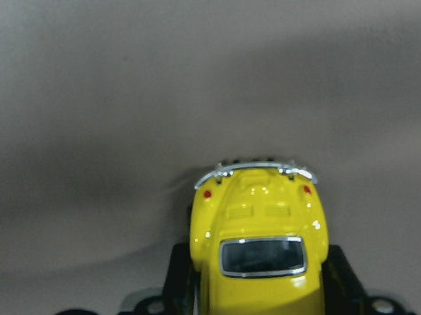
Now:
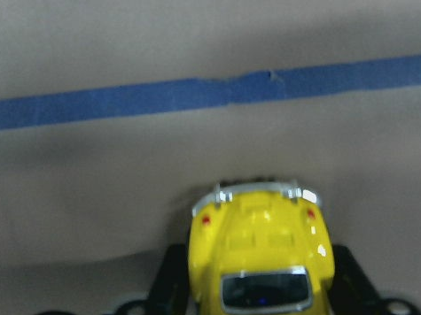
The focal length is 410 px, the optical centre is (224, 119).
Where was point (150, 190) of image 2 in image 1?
out of view
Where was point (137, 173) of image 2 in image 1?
out of view
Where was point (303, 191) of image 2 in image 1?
moved
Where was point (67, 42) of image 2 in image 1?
out of view
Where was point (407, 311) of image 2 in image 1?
on the gripper
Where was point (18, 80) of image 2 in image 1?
out of view
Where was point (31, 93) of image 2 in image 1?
out of view
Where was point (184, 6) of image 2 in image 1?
out of view
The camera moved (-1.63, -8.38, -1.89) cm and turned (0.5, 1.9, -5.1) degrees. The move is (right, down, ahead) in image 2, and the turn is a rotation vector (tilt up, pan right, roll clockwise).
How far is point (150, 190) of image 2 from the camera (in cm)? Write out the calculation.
Match in image 1: out of view, so can't triangulate
Depth by eye ≈ 15.1 cm
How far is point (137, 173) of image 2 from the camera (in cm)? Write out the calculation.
Match in image 1: out of view, so can't triangulate
Depth by eye ≈ 14.9 cm
